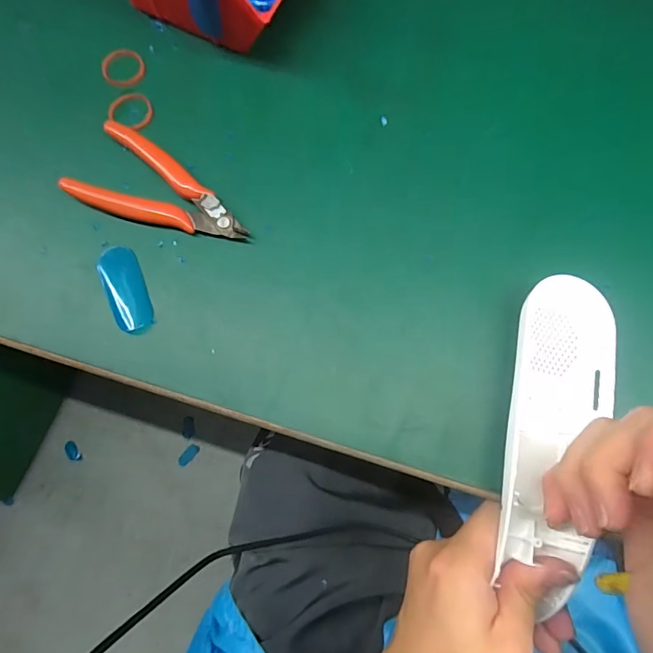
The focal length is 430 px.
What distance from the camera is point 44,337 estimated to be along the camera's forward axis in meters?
0.264

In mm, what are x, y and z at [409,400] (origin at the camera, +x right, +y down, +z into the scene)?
(48, 43, 251)

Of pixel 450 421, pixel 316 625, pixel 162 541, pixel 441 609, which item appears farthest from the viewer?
pixel 162 541

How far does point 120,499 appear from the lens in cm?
99.7

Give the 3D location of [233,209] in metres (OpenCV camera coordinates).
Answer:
(-0.059, -0.074, 0.275)

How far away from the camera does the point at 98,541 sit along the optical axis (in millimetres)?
986

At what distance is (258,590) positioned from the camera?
394 millimetres

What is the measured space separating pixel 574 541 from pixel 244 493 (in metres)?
0.312

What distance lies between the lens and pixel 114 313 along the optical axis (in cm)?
27.0

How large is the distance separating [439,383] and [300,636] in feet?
0.895

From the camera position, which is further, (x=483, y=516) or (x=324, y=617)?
(x=324, y=617)

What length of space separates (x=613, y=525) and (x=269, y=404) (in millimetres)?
171

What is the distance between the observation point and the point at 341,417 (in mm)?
249

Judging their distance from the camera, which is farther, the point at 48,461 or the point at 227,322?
the point at 48,461

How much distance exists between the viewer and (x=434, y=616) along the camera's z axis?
0.210m

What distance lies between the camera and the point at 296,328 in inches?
10.29

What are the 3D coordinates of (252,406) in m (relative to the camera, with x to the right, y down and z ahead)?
(-0.043, 0.047, 0.254)

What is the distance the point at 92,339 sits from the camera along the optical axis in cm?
26.4

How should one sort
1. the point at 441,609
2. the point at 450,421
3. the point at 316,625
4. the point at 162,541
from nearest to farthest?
the point at 441,609
the point at 450,421
the point at 316,625
the point at 162,541

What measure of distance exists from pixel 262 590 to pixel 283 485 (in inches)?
3.54

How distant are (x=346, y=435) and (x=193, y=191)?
17.6cm

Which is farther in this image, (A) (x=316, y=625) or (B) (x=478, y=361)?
(A) (x=316, y=625)

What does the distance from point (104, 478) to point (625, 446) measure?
108.8cm
